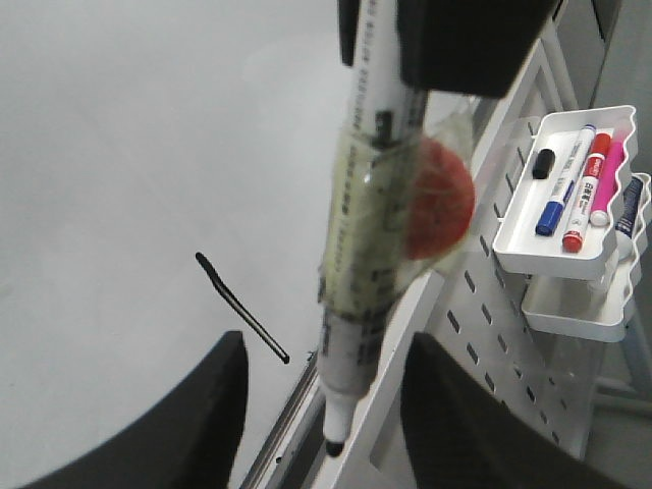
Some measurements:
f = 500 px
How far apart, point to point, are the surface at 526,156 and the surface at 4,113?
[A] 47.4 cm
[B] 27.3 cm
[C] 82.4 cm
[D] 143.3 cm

[A] 47.4 cm

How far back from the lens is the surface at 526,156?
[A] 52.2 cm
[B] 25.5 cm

[A] 52.2 cm

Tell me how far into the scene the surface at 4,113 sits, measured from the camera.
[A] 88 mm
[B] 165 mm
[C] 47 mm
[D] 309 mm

[B] 165 mm

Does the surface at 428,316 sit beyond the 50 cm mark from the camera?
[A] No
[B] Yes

[A] No

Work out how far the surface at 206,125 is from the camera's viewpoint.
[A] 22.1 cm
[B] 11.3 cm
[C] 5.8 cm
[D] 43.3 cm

[A] 22.1 cm

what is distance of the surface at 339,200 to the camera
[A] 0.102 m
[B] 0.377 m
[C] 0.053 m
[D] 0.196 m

[A] 0.102 m

